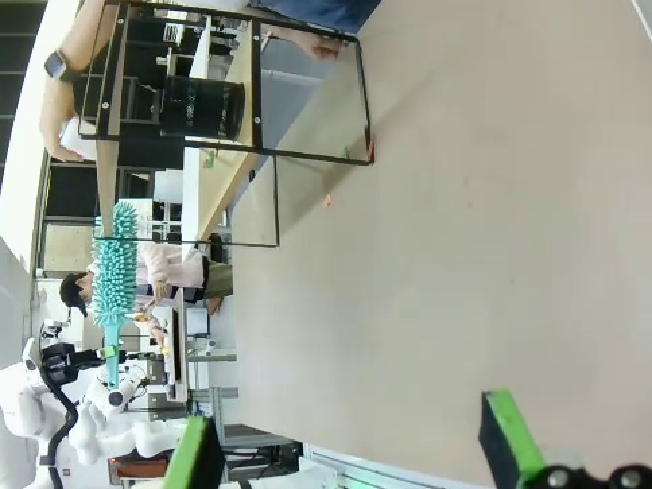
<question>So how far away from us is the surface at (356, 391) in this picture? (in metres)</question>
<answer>It's 0.639 metres away.</answer>
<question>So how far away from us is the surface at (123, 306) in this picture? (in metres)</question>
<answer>It's 0.985 metres away.</answer>
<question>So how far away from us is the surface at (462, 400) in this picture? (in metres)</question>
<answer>It's 0.437 metres away.</answer>
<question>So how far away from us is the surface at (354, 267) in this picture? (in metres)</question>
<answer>It's 0.657 metres away.</answer>
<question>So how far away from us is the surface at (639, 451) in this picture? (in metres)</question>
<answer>It's 0.256 metres away.</answer>
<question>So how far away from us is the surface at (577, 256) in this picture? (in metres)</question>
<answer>It's 0.325 metres away.</answer>
